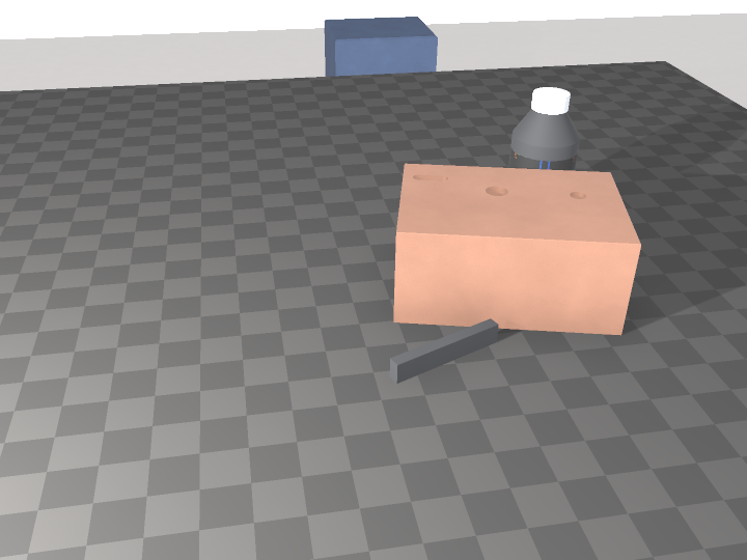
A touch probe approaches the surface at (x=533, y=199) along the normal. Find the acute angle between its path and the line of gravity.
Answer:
0°
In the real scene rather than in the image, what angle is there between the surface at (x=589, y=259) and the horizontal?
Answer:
90°
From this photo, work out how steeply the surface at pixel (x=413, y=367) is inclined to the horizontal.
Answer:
90°
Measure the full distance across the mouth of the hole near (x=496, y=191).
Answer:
17 millimeters
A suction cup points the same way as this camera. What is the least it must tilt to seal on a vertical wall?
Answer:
32°
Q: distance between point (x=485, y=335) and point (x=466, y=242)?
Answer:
66 millimeters
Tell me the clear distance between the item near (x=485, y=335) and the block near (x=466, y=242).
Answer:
11 millimeters
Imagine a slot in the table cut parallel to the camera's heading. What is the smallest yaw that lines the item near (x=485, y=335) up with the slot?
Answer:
57°
